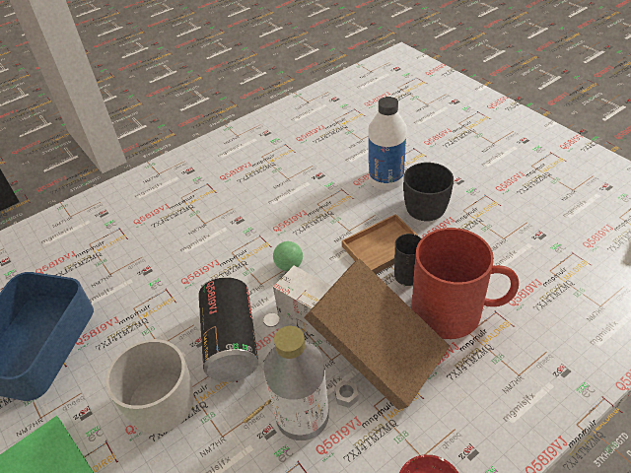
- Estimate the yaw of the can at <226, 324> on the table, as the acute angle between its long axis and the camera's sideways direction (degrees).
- approximately 79 degrees
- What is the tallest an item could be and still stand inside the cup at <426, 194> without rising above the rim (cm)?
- approximately 5.5 cm
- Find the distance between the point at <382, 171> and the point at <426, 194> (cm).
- approximately 10.3 cm
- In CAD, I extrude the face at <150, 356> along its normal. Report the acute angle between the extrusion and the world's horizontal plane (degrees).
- approximately 3 degrees
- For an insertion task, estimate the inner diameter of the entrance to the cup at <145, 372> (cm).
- approximately 8.2 cm
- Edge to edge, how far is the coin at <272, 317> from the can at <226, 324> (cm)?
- approximately 2.2 cm
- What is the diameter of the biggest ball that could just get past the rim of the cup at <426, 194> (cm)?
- approximately 6.8 cm
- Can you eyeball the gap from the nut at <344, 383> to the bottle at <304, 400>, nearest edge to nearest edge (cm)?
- approximately 1.2 cm
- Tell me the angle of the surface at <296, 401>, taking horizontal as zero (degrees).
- approximately 90 degrees
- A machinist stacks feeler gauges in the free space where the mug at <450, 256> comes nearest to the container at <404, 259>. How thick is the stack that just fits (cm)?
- approximately 1.2 cm
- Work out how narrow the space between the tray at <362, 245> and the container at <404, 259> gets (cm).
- approximately 0.9 cm
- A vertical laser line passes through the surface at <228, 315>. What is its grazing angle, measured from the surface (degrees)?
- approximately 79 degrees
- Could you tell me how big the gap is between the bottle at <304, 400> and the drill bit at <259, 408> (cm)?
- approximately 0.6 cm
